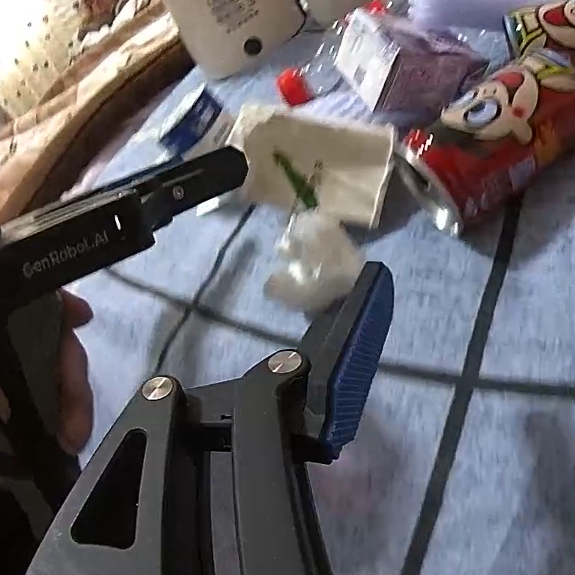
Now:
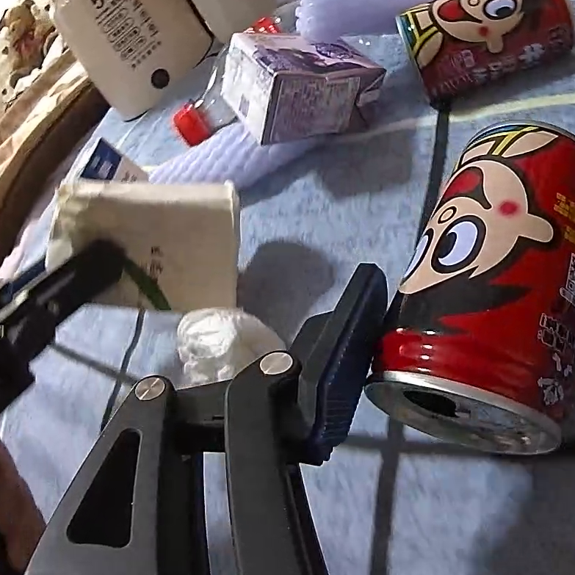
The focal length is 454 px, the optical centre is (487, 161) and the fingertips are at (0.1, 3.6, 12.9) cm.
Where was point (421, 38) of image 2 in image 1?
[527, 38]
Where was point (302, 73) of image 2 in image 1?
[420, 53]
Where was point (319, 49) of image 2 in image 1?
[431, 35]
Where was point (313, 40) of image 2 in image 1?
[427, 26]
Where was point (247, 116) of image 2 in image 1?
[362, 85]
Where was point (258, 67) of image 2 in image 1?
[380, 42]
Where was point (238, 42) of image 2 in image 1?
[361, 18]
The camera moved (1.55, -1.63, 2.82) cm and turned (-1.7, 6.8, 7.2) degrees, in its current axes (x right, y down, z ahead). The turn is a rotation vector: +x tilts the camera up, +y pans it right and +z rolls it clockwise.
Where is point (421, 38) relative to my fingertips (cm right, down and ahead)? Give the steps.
In image 1: (527, 38)
Lens distortion: too large to triangulate
Depth: about 20.9 cm
Right of the camera: about -3.1 cm
Down from the camera: about -5.8 cm
Offset = (right, down, depth) - fingertips = (-3.1, -5.8, 20.9) - (0.1, 3.6, 12.9) = (-3.2, -9.4, 8.0) cm
Between the fingers? no
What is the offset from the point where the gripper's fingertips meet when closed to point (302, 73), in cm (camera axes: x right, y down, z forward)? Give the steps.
In image 1: (420, 53)
Lens distortion: too large to triangulate
Depth: about 18.8 cm
Right of the camera: about -8.2 cm
Down from the camera: about -3.9 cm
Offset = (right, down, depth) - fingertips = (-8.2, -3.9, 18.8) - (0.1, 3.6, 12.9) = (-8.3, -7.5, 5.9) cm
Between the fingers? no
